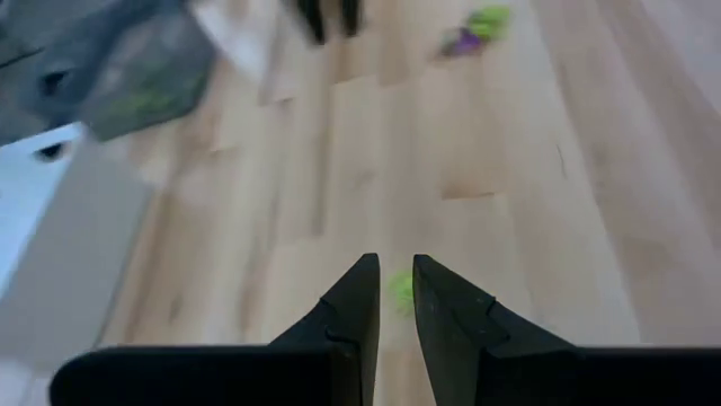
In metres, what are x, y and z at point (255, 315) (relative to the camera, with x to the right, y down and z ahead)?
(-0.077, 0.077, 0.257)

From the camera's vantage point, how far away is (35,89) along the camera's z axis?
1.360 feet

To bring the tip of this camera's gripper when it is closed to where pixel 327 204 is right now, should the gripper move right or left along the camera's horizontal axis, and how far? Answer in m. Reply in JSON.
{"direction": "left", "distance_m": 0.038}

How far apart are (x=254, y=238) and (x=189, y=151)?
0.490ft

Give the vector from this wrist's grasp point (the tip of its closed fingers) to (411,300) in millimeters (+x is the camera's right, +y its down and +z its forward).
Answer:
(19, 38, 113)

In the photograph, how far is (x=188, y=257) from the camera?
0.306 metres

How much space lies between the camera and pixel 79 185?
0.297 metres

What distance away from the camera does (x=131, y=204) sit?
34.5 cm

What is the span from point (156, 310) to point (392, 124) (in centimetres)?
24.2

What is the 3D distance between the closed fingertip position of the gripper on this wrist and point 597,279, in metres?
0.142

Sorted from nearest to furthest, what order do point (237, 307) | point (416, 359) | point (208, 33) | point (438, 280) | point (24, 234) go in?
point (438, 280) → point (416, 359) → point (237, 307) → point (24, 234) → point (208, 33)

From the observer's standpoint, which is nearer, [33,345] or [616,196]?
[616,196]

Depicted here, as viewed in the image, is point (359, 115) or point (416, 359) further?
point (359, 115)

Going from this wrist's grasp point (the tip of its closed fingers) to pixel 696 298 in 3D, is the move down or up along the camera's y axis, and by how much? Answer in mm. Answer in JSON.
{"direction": "down", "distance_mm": 25}

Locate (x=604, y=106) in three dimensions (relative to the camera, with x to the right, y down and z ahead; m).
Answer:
(0.156, -0.065, 0.235)

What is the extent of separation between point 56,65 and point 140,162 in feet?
0.630

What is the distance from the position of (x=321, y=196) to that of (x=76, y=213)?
7.87 inches

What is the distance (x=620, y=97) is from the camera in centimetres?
23.4

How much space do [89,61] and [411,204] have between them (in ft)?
1.680

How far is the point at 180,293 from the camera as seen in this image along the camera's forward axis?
0.954 feet

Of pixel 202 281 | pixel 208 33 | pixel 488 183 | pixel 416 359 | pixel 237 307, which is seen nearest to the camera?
pixel 416 359

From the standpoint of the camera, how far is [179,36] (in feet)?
1.287

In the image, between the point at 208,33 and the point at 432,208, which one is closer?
the point at 432,208

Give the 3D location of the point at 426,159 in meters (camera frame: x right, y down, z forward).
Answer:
(0.046, -0.034, 0.266)

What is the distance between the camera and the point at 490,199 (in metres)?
0.234

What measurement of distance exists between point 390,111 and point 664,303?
0.216 meters

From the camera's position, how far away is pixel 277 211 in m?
0.294
